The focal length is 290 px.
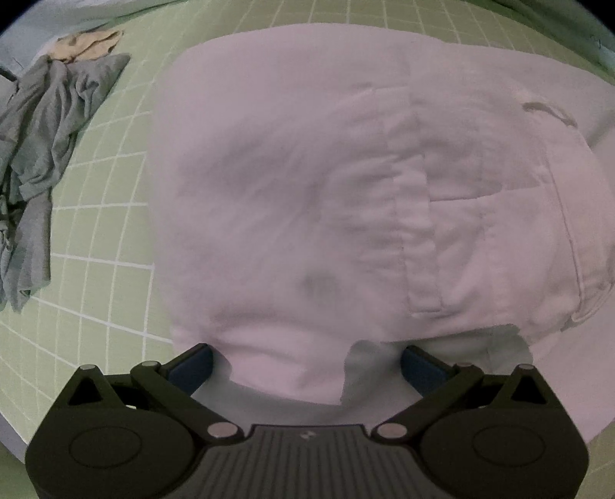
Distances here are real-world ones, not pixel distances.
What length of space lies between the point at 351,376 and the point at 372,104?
0.397 ft

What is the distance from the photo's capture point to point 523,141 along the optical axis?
10.0cm

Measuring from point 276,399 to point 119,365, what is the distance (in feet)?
0.419

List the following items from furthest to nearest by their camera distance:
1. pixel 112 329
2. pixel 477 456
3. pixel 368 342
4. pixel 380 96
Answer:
1. pixel 112 329
2. pixel 368 342
3. pixel 380 96
4. pixel 477 456

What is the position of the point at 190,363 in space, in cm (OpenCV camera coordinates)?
(-4.9, 3.8, 11.2)

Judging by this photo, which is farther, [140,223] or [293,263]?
[140,223]

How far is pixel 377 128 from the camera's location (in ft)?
0.347

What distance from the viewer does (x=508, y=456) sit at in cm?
4.1

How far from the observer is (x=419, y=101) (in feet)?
0.332

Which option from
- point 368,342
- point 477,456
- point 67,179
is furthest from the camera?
point 67,179

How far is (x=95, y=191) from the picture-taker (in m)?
0.197

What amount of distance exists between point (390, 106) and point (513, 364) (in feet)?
0.451

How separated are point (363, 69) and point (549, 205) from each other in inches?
4.31

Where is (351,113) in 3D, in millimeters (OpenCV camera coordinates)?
(19, -66, 106)

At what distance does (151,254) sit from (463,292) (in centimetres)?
18.9

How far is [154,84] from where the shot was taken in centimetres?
20.9

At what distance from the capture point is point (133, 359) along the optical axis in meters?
0.170

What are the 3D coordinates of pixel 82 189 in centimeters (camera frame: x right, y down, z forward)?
(-20.8, -7.9, 20.0)

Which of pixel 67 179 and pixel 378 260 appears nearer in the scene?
pixel 378 260

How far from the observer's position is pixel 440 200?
0.364 ft

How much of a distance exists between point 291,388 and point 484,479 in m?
0.101

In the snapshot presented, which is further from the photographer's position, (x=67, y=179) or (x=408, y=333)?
(x=67, y=179)

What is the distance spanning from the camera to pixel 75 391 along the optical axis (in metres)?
0.063
